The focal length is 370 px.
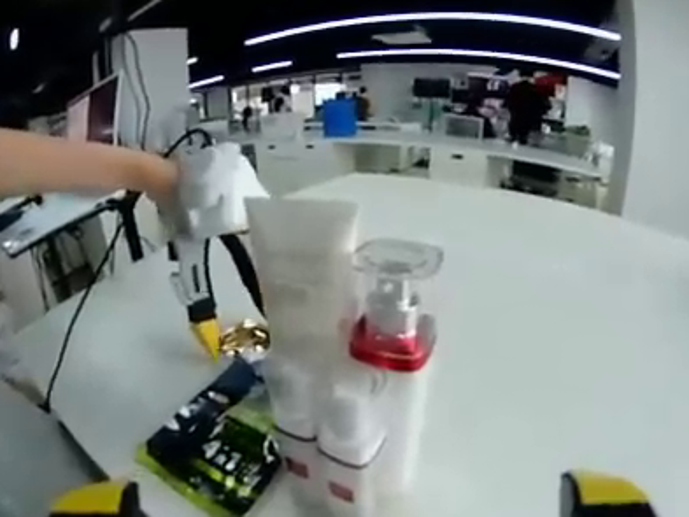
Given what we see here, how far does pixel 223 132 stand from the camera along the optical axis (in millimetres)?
3271

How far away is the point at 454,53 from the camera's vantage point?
4718 millimetres

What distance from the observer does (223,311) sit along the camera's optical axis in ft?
1.455

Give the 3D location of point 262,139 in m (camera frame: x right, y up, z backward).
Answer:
(-0.702, 1.047, -3.022)

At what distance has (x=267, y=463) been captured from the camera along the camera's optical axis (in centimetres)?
23.0

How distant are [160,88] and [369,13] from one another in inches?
108.88

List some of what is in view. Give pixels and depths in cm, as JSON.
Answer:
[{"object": "white tube", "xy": [302, 295], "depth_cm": 17.4}, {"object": "gold sachet", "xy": [242, 335], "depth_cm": 38.5}, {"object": "red collar", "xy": [393, 360], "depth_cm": 15.6}]

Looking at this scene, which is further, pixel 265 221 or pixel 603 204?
pixel 603 204

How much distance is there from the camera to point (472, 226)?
0.723m

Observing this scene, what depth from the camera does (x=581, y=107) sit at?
13.590 ft

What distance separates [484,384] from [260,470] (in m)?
0.207

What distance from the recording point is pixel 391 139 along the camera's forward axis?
2610 mm

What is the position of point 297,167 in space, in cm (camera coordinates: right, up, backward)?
(-38.2, 75.1, -293.0)

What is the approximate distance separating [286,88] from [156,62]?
2.062 m

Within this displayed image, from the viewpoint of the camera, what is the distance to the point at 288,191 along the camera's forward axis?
9.947 ft

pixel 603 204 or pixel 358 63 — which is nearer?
pixel 603 204

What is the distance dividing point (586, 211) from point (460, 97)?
168.19 inches

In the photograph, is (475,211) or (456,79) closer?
(475,211)
